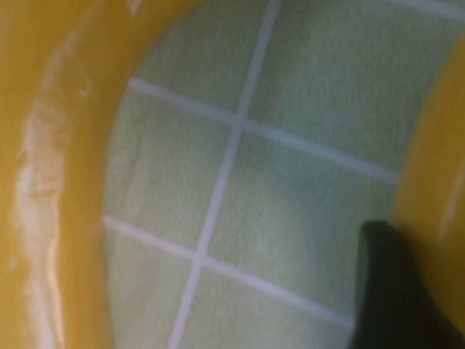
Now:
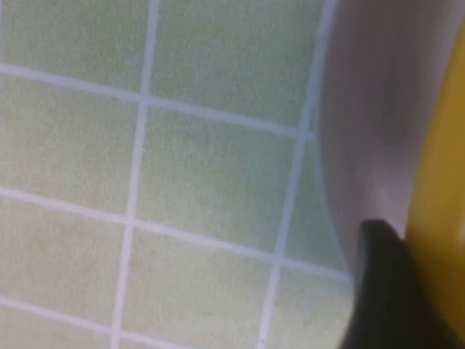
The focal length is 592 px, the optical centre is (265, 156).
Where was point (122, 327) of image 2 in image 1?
out of view
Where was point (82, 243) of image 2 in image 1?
out of view
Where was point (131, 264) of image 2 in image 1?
out of view
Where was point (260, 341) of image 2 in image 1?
out of view
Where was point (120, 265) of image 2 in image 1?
out of view
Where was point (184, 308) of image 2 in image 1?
out of view
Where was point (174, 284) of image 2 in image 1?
out of view
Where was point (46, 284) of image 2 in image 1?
out of view
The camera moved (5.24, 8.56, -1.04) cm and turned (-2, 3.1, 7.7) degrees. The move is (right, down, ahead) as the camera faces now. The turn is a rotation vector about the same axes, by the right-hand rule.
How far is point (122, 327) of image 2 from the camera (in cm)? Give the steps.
Same point in image 1: out of view, so can't triangulate
Depth by eye ~ 20.5 cm
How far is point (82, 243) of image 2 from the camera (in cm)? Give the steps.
Same point in image 1: out of view, so can't triangulate
Depth by eye ~ 20.0 cm
